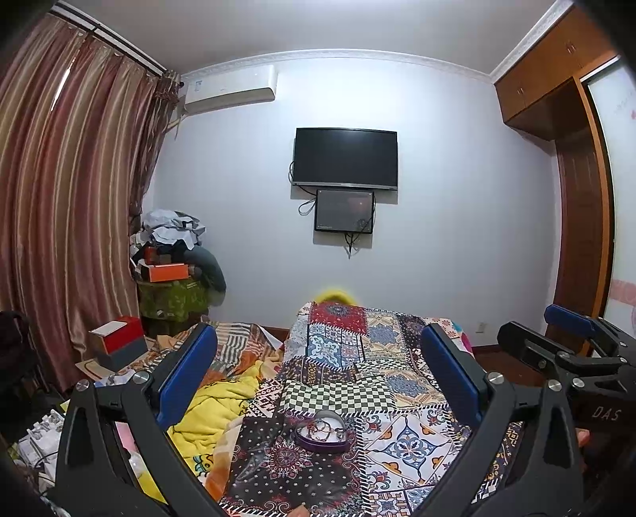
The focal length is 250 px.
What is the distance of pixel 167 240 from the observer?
4.738 ft

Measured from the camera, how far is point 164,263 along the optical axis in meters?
1.391

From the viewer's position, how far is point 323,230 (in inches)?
65.11

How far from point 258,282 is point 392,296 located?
1.008 meters

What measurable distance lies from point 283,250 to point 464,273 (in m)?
1.398

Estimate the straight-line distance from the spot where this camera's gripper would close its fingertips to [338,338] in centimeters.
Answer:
80.2

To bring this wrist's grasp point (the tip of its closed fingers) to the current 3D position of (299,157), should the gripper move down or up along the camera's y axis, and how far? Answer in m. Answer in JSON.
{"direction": "up", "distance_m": 0.733}

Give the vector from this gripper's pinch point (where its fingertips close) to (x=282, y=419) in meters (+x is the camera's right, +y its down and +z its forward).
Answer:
(-0.076, 0.306, 0.294)

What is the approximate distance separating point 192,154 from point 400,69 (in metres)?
1.907

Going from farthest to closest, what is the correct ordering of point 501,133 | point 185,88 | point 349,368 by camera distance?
point 185,88 → point 501,133 → point 349,368

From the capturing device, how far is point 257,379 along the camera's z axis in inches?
26.93

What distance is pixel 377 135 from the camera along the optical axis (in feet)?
5.072

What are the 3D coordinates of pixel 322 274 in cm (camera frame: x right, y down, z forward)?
(2.6, 12.8, 175.9)

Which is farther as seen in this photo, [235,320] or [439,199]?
[235,320]

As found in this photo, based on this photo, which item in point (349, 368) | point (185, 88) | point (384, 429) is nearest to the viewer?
point (384, 429)

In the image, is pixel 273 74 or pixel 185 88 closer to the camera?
pixel 273 74

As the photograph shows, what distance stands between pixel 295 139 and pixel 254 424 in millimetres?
1693

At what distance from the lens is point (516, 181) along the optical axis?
1.501 meters

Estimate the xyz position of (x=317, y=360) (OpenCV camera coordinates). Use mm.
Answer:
(-4, 340, 744)

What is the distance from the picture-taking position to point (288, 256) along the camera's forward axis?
5.800ft

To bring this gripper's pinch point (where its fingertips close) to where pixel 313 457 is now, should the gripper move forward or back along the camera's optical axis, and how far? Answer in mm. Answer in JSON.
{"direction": "forward", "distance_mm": 196}

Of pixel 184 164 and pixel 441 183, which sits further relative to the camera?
pixel 184 164

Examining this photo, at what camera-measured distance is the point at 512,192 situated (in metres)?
1.516

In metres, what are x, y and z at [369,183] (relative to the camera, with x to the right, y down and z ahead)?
(0.345, -0.491, 1.585)

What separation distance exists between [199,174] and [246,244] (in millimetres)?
734

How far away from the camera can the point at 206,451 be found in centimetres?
35.6

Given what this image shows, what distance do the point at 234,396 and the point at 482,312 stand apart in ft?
6.360
